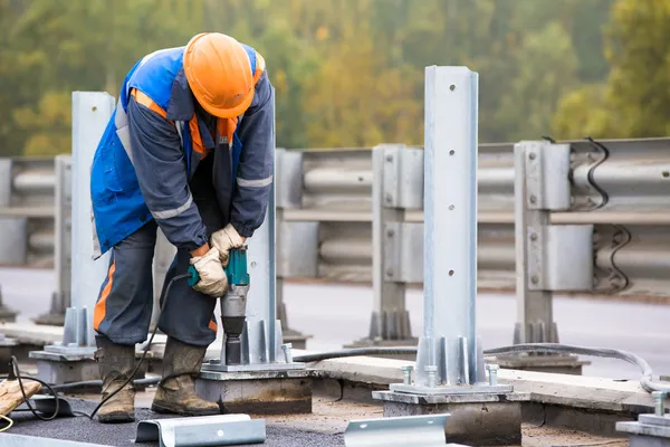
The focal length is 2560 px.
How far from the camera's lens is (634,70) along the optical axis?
2892 inches

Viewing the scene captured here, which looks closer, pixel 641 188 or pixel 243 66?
pixel 243 66

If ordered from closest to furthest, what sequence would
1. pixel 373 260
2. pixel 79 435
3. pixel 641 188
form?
1. pixel 79 435
2. pixel 641 188
3. pixel 373 260

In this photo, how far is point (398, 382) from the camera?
40.4ft

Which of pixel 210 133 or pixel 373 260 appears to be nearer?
pixel 210 133

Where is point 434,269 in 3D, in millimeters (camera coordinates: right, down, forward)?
(402, 186, 10291)

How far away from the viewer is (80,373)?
553 inches

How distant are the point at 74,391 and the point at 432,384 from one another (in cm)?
399

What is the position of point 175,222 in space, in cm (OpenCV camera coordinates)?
(-68, 0, 1087)

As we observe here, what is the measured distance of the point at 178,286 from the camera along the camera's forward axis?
37.9 ft

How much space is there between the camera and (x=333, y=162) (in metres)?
18.2

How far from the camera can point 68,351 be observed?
14.0 metres

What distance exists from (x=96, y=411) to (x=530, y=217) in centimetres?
418

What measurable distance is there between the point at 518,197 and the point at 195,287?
4.15 meters

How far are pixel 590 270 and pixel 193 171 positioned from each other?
148 inches

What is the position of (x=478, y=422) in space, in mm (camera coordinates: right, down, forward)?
(569, 791, 10153)

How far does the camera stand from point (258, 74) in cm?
1111

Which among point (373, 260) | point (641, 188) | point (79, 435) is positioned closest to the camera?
point (79, 435)

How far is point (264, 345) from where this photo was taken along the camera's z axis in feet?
39.9

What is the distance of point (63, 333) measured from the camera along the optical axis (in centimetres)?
1552

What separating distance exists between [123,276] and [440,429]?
7.91 ft

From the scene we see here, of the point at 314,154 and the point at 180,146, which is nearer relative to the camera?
the point at 180,146

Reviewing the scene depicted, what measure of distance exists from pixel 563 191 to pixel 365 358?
6.29 feet
